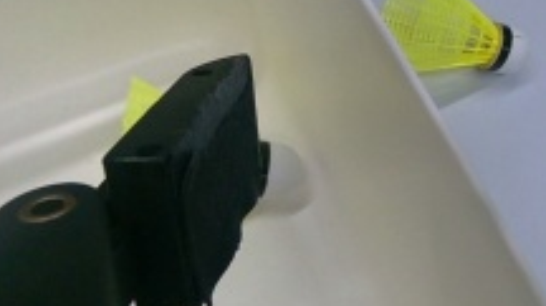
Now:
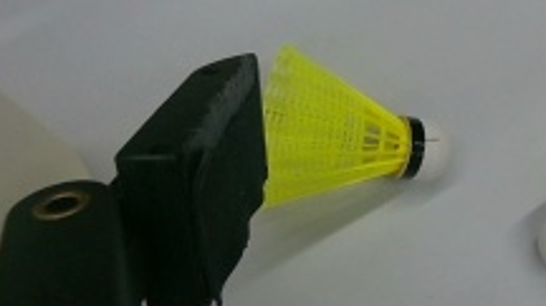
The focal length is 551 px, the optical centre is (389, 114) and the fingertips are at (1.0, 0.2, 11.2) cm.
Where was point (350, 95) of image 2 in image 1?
[463, 3]
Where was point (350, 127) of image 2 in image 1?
[459, 29]
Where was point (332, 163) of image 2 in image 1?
[442, 55]
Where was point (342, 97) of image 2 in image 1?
[457, 4]
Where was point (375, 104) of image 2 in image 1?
[479, 12]
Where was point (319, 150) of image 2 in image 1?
[435, 45]
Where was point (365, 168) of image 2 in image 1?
[468, 56]
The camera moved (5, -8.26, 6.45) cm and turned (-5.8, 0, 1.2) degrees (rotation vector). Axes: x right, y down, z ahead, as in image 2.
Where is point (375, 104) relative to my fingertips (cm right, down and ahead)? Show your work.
In image 1: (479, 12)
Lens distortion: small
With the camera's turn undone = (479, 12) rotated by (5.8, 0, -1.2) degrees = (478, -49)
Disparity in y = -49 - 104 = -153 px
Pixels from centre = -49 - 114 = -163 px
Depth = (focal length * move down - pixels from centre * move ahead) / disparity = (551 * (-8.26) - (-163) * 6.45) / (-153) = (-4551.26 - (-1051.35)) / (-153) = -3499.91 / (-153) = 22.9 cm
Right of the camera = (x - centre x) * depth / focal length = (375 - 389) * 22.9 / 551 = -0.6 cm
Down from the camera = (y - centre y) * depth / focal length = (104 - 114) * 22.9 / 551 = -0.4 cm
Offset = (right, down, depth) - fingertips = (-0.6, -0.4, 22.9) - (1.0, 0.2, 11.2) = (-1.6, -0.6, 11.7) cm
Is that point where the fingertips would close? no
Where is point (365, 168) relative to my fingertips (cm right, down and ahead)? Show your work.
In image 1: (468, 56)
Lens distortion: small
With the camera's turn undone = (468, 56) rotated by (5.8, 0, -1.2) degrees = (467, -3)
Disparity in y = -3 - 168 = -171 px
Pixels from centre = -3 - 114 = -117 px
Depth = (focal length * move down - pixels from centre * move ahead) / disparity = (551 * (-8.26) - (-117) * 6.45) / (-171) = (-4551.26 - (-754.65)) / (-171) = -3796.61 / (-171) = 22.2 cm
Right of the camera = (x - centre x) * depth / focal length = (365 - 389) * 22.2 / 551 = -1.0 cm
Down from the camera = (y - centre y) * depth / focal length = (168 - 114) * 22.2 / 551 = 2.2 cm
Offset = (right, down, depth) - fingertips = (-1.0, 2.2, 22.2) - (1.0, 0.2, 11.2) = (-2.0, 2.0, 11.0) cm
Is that point where the fingertips would close? no
